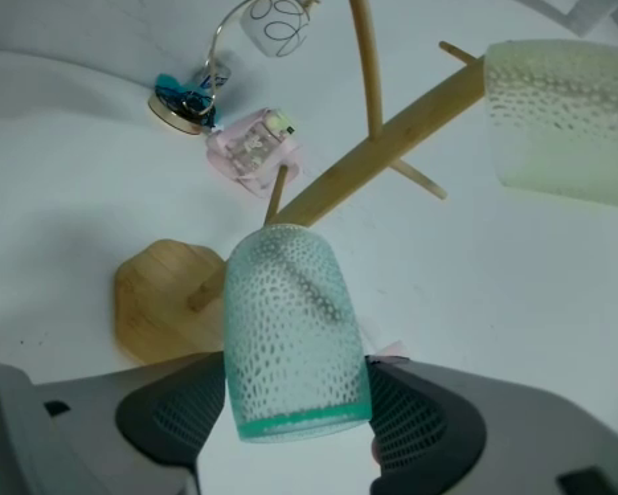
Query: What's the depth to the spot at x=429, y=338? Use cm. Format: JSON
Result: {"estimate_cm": 46.6}
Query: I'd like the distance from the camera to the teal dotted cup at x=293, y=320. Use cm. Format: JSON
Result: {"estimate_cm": 7.5}
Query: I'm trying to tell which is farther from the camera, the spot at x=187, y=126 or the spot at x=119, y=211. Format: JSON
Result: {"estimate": "spot at x=187, y=126"}
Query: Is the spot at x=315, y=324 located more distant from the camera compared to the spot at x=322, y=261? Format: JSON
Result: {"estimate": false}
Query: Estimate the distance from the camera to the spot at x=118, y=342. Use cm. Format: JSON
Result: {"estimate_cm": 10.4}
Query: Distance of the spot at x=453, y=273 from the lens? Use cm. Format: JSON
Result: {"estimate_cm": 42.7}
